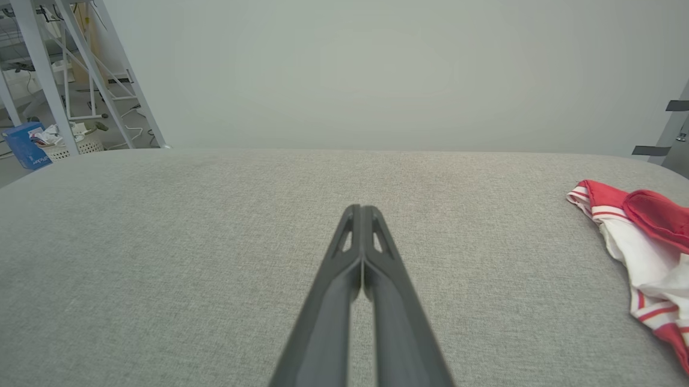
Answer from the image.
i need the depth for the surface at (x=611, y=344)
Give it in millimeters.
The surface at (x=611, y=344) is at a depth of 189 mm.
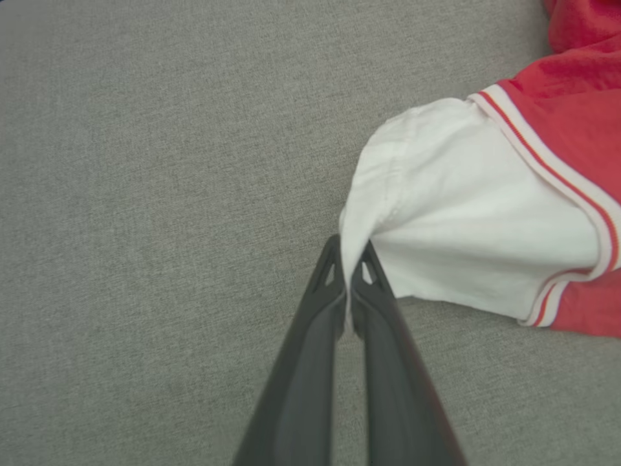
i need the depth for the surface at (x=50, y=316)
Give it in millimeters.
The surface at (x=50, y=316) is at a depth of 187 mm.
